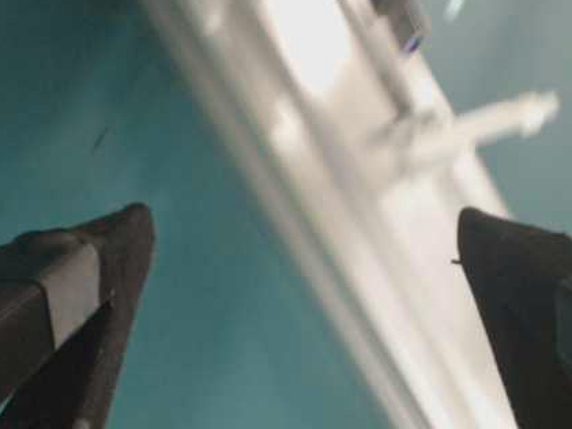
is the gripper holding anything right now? No, the jaws are open with nothing gripped between them.
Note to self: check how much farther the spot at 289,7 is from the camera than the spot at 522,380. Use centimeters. 10.5 centimetres
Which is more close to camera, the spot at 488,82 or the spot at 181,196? the spot at 181,196
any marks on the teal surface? Yes, there's a short, thin dark mark on it toward the left.
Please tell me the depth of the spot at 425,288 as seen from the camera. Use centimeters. 24.7 centimetres
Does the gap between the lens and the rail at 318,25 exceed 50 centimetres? no
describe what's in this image Two dark gripper fingers are spread apart over a teal surface, with a blurry, shiny silver-white rail-like part running diagonally and a pale rod-like piece sticking out to its right.
